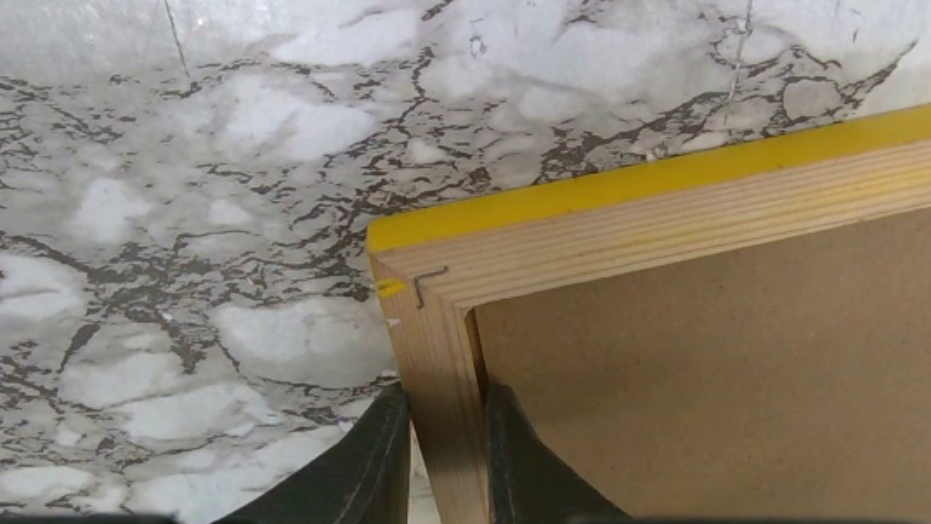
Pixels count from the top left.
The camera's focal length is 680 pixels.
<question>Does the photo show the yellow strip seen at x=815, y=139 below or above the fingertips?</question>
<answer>Above.</answer>
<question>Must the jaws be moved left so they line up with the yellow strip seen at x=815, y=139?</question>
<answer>No.</answer>
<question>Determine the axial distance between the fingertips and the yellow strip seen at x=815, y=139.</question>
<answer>0.035 meters.</answer>
